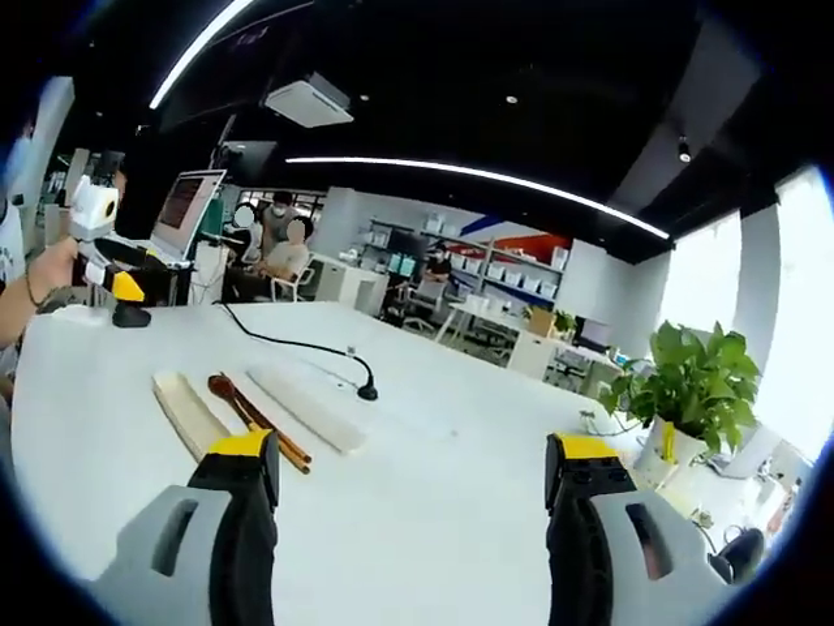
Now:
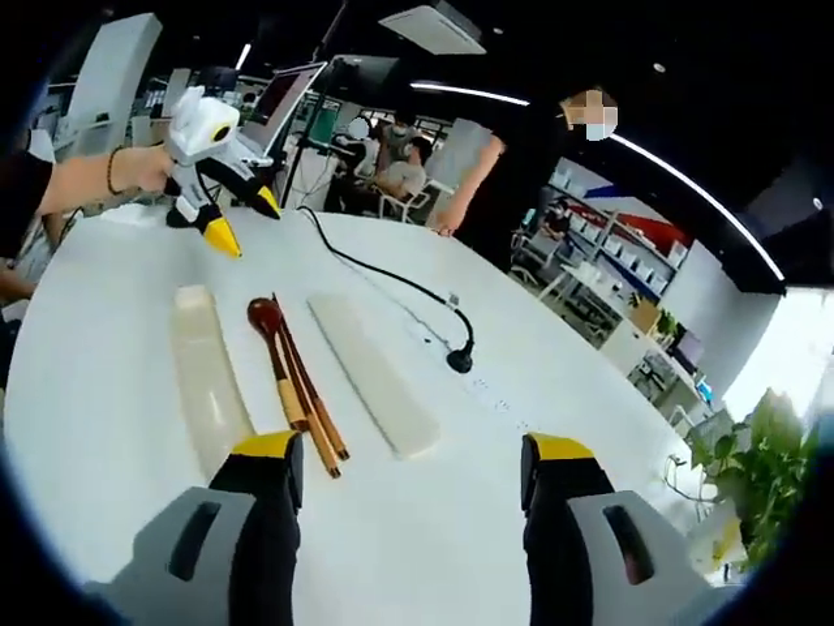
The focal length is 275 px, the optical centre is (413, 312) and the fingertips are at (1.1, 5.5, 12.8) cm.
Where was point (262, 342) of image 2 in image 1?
[226, 403]
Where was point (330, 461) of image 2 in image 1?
[298, 463]
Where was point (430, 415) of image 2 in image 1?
[358, 430]
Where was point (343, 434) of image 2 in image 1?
[301, 448]
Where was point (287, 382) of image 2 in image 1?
[254, 425]
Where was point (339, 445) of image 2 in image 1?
[302, 453]
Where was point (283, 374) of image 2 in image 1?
[249, 420]
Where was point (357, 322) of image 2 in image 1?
[286, 380]
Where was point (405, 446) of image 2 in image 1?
[346, 449]
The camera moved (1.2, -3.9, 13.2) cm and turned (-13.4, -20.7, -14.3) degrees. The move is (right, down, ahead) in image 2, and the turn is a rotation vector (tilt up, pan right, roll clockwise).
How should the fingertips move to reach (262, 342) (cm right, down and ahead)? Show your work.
Same point in image 1: (226, 403)
Lens distortion: too large to triangulate
Depth ≈ 25.4 cm
Right of the camera ≈ -15.7 cm
Down from the camera ≈ 3.1 cm
Offset = (right, down, depth) − fingertips = (-15.7, 3.1, 25.4) − (1.1, 5.5, 12.8) = (-16.8, -2.4, 12.6) cm
Between the fingers? no
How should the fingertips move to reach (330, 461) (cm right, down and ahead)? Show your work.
Same point in image 1: (298, 463)
Lens distortion: large, but it has little effect on this depth
With the camera's turn undone = (298, 463) rotated by (13.4, 20.7, 14.3) degrees = (387, 363)
Disparity in y = 363 − 461 = -98 px
Pixels from centre = 363 − 312 = 51 px
Depth = (focal length × move down − pixels from centre × move ahead) ÷ disparity = (275 × (-3.9) − 51 × 13.2) ÷ (-98) = (-1072.5 − 673.2) ÷ (-98) = -1745.7 ÷ (-98) = 17.8 cm
Right of the camera ≈ -6.3 cm
Down from the camera ≈ 11.2 cm
Offset = (right, down, depth) − fingertips = (-6.3, 11.2, 17.8) − (1.1, 5.5, 12.8) = (-7.4, 5.7, 5.0) cm
Between the fingers? no
